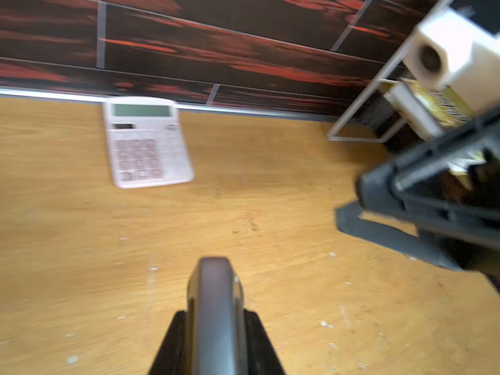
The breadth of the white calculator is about 119 mm.
